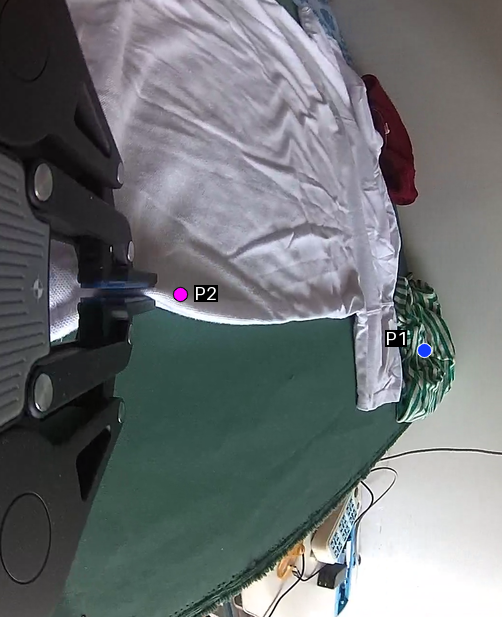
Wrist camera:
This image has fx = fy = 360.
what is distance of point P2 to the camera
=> 16.6 centimetres.
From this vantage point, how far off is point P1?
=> 61.7 centimetres.
